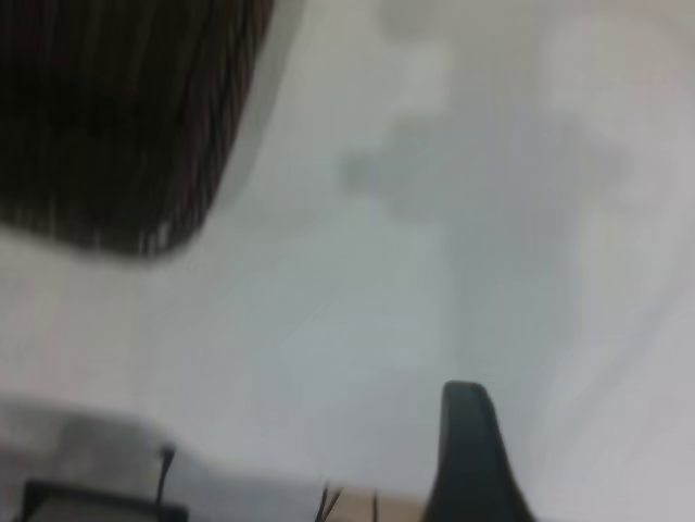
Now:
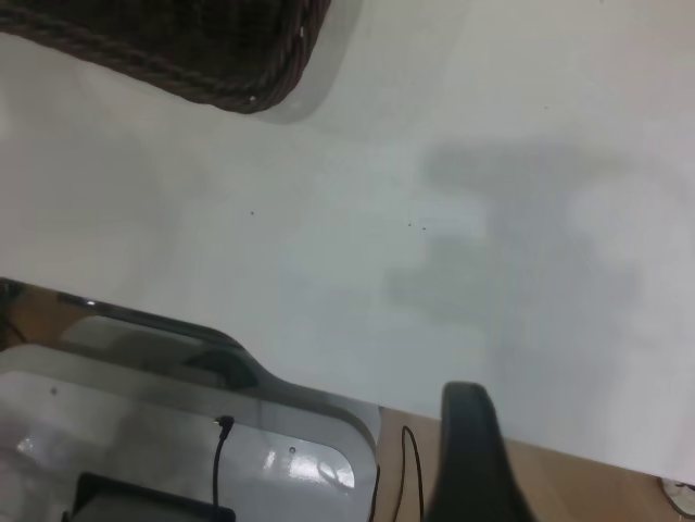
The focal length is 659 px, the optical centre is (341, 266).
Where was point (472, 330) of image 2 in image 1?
[410, 410]
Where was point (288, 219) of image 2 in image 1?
[207, 304]
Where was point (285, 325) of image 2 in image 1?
[212, 412]
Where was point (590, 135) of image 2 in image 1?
[532, 212]
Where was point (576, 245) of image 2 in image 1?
[516, 324]
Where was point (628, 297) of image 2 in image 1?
[569, 374]
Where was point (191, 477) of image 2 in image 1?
[138, 485]
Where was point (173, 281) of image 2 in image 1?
[84, 371]
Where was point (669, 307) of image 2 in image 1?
[610, 383]
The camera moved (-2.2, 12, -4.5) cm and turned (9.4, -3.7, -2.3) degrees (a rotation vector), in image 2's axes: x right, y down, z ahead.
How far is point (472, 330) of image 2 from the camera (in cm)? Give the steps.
Match in image 1: (410, 410)
Lens distortion: small
Corrected for the turn = (410, 410) rotated by (-9.4, 3.7, 2.3) degrees = (450, 534)
Disparity in y = 534 - 330 = 204 px
Pixels from centre = 534 - 266 = 268 px
Depth = (focal length * move down - pixels from centre * move ahead) / disparity = (659 * 12 - 268 * (-4.5)) / 204 = (7908 - (-1206)) / 204 = 9114 / 204 = 44.7 cm
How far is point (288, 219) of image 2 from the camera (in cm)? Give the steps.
Match in image 1: (207, 304)
Lens distortion: small
Corrected for the turn = (207, 304) rotated by (-9.4, 3.7, 2.3) degrees = (245, 409)
Disparity in y = 409 - 219 = 190 px
Pixels from centre = 409 - 266 = 143 px
Depth = (focal length * move down - pixels from centre * move ahead) / disparity = (659 * 12 - 143 * (-4.5)) / 190 = (7908 - (-643.5)) / 190 = 8551.5 / 190 = 45.0 cm
